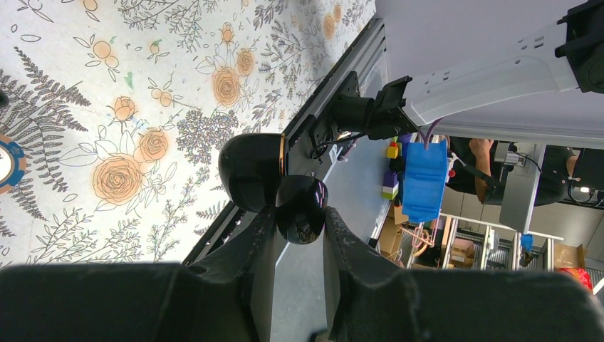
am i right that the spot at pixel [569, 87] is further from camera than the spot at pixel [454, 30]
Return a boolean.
False
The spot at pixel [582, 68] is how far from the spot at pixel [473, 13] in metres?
0.42
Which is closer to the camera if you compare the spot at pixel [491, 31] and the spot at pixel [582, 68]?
spot at pixel [582, 68]
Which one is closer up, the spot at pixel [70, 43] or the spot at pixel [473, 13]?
spot at pixel [70, 43]
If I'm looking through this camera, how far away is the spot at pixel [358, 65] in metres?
0.63
